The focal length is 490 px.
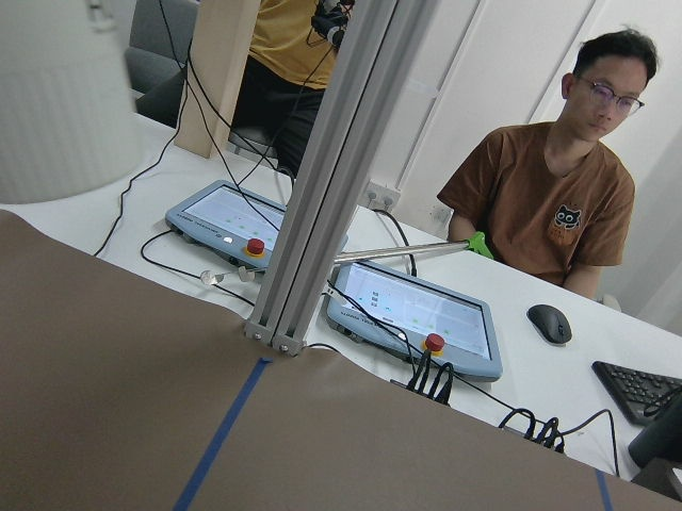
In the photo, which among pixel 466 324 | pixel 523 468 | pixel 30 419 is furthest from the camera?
pixel 466 324

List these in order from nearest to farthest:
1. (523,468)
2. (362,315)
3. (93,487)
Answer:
(93,487) → (523,468) → (362,315)

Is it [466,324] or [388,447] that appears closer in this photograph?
[388,447]

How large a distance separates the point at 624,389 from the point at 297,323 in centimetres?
68.1

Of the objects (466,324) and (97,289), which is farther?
(466,324)

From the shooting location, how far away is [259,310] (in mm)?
532

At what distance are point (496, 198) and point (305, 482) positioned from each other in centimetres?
117.4

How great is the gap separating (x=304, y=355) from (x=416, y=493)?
0.607ft

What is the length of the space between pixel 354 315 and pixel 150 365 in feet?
1.192

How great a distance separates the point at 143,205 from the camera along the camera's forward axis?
0.906 m

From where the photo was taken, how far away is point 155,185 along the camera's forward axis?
3.211 feet

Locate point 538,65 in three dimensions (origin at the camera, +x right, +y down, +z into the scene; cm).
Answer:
(84.4, -81.1, 211.7)

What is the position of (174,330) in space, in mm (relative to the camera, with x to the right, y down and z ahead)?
(-180, 82, 527)

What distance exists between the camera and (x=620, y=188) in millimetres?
1351

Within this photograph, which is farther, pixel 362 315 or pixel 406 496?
pixel 362 315

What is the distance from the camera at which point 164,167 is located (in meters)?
1.057

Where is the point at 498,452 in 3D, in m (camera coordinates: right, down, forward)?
(0.170, 0.217, 0.537)

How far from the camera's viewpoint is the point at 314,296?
51.0 cm

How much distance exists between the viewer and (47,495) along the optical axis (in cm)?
35.3

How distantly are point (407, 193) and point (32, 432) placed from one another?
2.206 meters

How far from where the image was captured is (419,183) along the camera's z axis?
2440 mm

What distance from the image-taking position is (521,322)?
1.009 meters

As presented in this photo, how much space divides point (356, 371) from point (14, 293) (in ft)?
1.204
